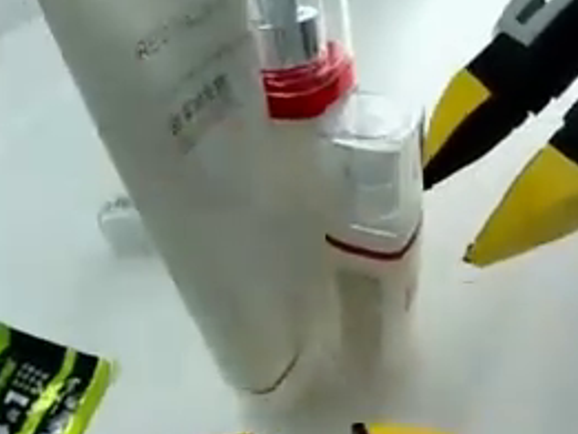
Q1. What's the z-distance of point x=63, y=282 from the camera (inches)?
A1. 10.6 inches

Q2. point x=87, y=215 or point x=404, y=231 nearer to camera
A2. point x=404, y=231

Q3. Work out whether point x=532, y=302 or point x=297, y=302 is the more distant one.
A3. point x=532, y=302

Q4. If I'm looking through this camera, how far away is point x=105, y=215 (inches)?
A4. 11.0 inches

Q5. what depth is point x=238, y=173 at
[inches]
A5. 4.6 inches

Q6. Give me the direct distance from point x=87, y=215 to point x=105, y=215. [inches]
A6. 2.0 inches

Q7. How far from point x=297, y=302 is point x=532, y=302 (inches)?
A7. 5.3 inches

